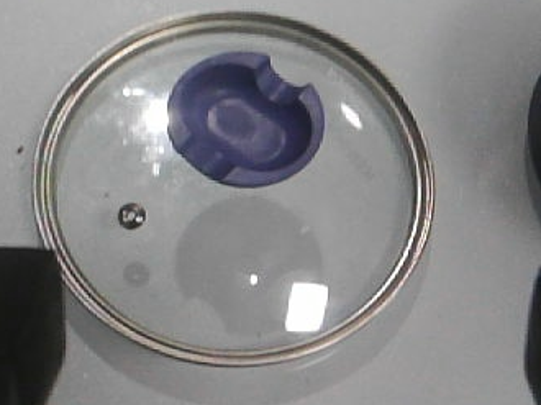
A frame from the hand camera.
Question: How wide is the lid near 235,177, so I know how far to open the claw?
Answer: 17.2 cm.

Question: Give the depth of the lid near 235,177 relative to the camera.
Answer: 29.7 cm.

